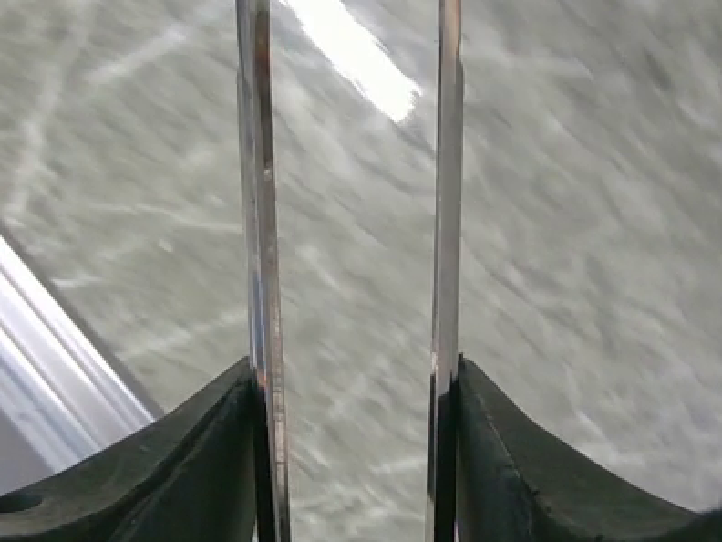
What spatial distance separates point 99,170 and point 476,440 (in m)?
0.30

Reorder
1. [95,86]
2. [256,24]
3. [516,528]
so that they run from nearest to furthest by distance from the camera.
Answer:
[516,528], [256,24], [95,86]

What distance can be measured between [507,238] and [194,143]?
147 mm

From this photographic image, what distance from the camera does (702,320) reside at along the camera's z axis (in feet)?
0.85

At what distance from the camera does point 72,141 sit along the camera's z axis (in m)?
0.35

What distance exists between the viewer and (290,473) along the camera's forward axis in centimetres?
35.6

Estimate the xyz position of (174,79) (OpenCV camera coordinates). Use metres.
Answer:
(-0.083, -0.085, 0.322)

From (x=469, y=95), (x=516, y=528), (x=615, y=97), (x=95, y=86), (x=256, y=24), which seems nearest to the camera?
(x=516, y=528)

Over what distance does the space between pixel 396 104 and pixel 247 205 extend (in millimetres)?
82

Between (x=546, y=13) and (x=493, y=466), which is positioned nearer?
(x=493, y=466)

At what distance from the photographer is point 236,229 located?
0.33 m

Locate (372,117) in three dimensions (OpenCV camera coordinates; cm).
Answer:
(0.5, -6.1, 28.9)

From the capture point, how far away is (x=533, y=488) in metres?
0.08

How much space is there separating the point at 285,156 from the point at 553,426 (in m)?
0.16

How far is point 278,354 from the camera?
0.33 m

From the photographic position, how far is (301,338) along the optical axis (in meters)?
0.33

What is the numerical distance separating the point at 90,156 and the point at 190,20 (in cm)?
8.8

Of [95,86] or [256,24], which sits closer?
[256,24]

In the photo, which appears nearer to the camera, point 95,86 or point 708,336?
point 708,336

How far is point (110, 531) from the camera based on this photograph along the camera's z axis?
67 mm

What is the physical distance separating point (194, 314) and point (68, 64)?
13.2 centimetres

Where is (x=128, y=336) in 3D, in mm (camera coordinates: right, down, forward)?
(-120, 34, 375)

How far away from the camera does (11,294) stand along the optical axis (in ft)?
1.31
